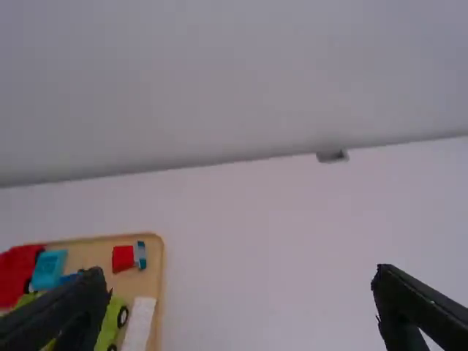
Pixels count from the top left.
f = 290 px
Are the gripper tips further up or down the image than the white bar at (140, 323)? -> up
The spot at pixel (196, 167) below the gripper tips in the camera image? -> no
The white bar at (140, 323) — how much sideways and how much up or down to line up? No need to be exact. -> left: 14 centimetres, then down: 28 centimetres
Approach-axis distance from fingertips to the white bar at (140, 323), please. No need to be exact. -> about 20 centimetres
